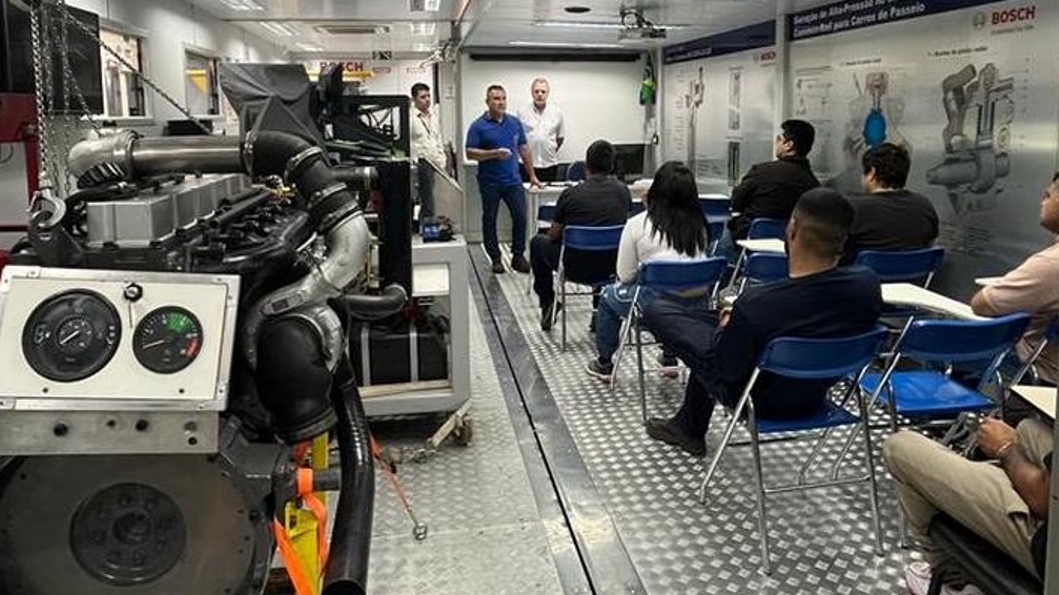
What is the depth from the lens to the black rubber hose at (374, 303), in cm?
214.6
